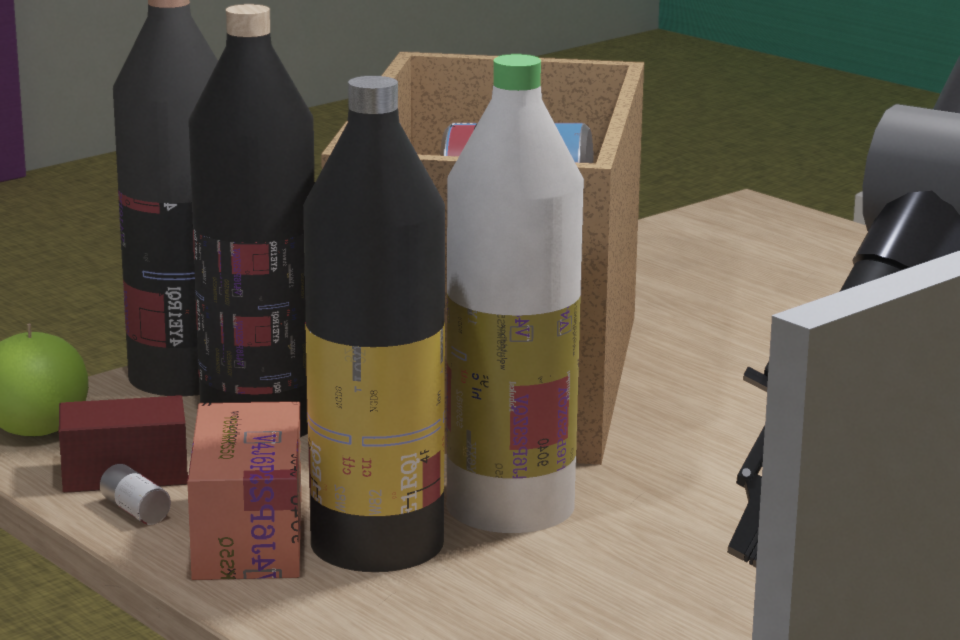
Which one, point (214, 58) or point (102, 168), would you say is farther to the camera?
point (102, 168)

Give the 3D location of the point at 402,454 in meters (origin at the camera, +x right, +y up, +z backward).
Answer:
(-0.049, -0.085, -1.343)

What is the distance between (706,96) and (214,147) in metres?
3.984

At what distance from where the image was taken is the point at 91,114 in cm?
479.5

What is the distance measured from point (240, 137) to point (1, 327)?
2.457m

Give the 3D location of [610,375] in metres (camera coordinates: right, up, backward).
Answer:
(0.095, -0.041, -1.561)

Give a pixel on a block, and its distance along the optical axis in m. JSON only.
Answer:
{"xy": [122, 440], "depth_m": 1.466}

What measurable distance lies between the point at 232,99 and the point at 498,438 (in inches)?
11.91

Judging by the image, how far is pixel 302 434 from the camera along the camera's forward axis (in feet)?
5.136

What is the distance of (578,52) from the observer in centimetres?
578.4

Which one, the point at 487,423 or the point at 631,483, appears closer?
the point at 487,423

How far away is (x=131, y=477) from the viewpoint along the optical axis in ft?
4.715

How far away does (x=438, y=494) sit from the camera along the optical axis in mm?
1378

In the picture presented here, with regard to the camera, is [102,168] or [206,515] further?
[102,168]

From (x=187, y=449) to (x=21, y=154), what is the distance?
3233 millimetres

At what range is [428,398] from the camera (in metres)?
1.343

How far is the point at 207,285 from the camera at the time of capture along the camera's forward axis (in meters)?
1.521

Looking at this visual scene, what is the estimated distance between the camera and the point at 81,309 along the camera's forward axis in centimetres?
391.1
